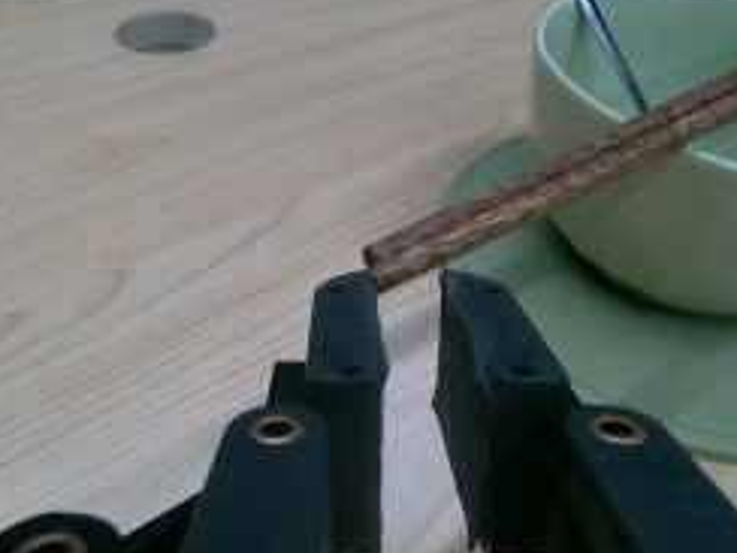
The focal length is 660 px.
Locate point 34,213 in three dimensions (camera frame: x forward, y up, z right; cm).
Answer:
(22.4, 2.2, -11.6)

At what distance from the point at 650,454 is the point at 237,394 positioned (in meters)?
0.13

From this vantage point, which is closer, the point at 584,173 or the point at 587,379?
the point at 584,173

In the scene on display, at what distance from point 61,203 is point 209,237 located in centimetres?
5.6

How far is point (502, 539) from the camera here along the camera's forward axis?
0.264 feet

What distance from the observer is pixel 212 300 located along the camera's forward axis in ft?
0.66

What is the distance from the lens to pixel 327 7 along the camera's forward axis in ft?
1.20

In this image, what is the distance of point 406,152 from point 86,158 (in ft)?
0.41

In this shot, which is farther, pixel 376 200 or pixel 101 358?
pixel 376 200

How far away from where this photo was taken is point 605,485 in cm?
6.2

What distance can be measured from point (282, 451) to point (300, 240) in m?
0.16

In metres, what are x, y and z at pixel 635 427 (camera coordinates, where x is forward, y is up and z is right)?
(0.071, -0.016, 0.029)

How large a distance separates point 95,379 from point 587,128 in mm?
145

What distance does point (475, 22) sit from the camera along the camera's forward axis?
1.200 ft

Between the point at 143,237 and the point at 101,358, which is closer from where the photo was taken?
the point at 101,358

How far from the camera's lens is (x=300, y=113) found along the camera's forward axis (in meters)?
0.28

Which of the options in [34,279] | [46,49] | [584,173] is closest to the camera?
[584,173]

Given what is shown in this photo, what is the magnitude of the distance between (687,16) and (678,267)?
10.7 centimetres

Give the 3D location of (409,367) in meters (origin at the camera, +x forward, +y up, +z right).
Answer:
(0.189, -0.026, 0.011)

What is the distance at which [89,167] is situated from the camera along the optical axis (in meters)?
0.24

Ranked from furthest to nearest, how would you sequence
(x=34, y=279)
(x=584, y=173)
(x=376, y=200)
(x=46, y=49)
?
(x=46, y=49), (x=376, y=200), (x=34, y=279), (x=584, y=173)

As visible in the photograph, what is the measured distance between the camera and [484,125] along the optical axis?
0.946 feet

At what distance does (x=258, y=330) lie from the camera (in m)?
0.19
